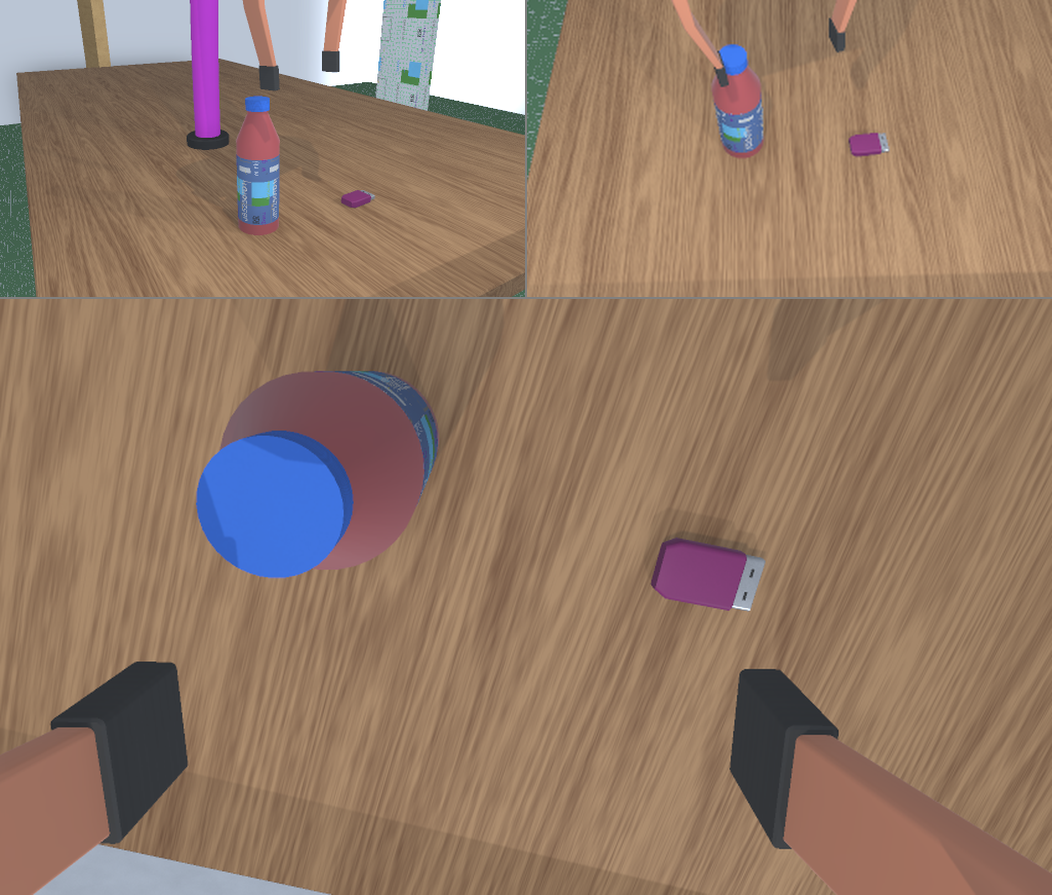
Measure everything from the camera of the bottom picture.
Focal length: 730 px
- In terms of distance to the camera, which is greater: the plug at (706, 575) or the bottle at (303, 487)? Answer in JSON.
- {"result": "plug"}
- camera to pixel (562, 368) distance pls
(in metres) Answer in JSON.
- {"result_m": 0.313}
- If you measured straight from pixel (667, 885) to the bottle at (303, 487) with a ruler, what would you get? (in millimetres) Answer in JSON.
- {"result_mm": 329}
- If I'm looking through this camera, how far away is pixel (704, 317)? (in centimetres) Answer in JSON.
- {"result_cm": 31.1}
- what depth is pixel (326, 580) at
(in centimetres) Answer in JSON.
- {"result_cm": 33.3}
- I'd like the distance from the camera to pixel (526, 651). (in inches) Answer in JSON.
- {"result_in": 13.8}
